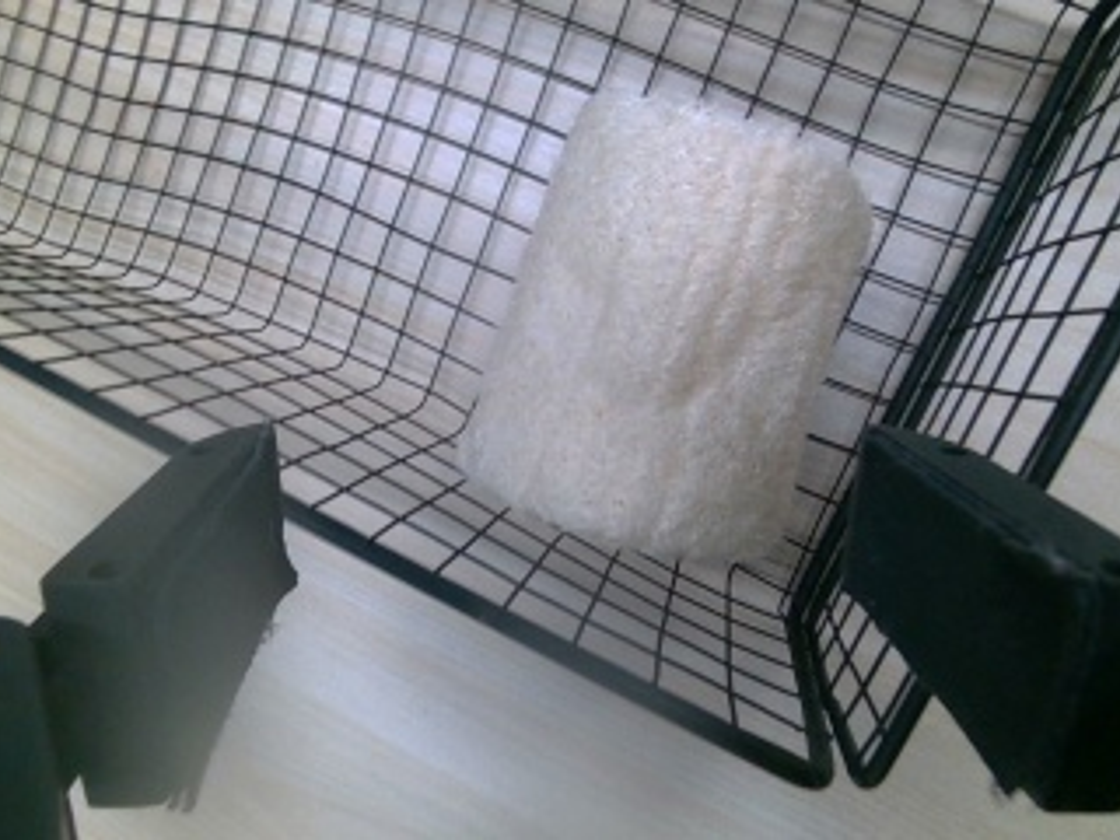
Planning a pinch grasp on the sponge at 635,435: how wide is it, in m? My estimate is 0.057 m.
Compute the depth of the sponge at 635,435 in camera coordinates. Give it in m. Its depth is about 0.128 m.
